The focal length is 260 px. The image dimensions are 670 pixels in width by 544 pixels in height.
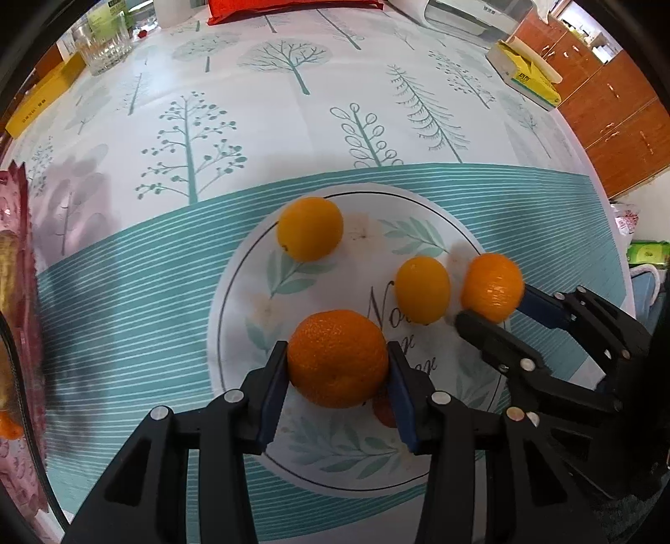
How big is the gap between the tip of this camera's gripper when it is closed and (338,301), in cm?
2.8

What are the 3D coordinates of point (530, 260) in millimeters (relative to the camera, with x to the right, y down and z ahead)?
(173, -20, 177)

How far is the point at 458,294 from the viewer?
0.513 feet

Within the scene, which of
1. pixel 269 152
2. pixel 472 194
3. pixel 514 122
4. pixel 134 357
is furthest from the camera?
pixel 514 122

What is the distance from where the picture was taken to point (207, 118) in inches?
5.98

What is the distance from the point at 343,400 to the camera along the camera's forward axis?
97mm

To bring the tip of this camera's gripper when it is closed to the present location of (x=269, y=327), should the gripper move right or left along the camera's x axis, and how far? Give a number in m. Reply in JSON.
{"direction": "left", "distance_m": 0.034}

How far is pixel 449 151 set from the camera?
182mm

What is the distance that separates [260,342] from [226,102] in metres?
0.19

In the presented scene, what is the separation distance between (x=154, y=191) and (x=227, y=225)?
6.5 centimetres

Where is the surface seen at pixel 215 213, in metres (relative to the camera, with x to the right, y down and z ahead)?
(-0.071, -0.042, 0.140)

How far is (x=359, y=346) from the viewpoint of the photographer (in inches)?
3.81

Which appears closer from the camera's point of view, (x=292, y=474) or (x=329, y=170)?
(x=292, y=474)

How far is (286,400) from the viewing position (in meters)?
0.13

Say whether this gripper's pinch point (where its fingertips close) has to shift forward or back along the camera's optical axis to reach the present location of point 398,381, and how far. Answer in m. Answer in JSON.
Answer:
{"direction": "back", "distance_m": 0.043}

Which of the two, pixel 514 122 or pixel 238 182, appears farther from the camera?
pixel 514 122

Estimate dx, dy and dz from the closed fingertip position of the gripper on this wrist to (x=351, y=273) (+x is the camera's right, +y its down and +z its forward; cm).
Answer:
(1.1, -4.0, 1.6)

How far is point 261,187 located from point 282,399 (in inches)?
4.77

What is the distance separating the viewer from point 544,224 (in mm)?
191

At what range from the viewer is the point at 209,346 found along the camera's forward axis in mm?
126

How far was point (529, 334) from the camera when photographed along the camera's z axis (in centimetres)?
16.3

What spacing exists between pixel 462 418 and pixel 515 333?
0.14 metres

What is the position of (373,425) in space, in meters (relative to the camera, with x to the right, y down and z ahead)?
(0.023, 0.082, 0.132)

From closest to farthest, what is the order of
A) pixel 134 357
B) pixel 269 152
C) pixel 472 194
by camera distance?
1. pixel 134 357
2. pixel 269 152
3. pixel 472 194

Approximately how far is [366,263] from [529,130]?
33.2 cm

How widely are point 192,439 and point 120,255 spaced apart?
0.429 feet
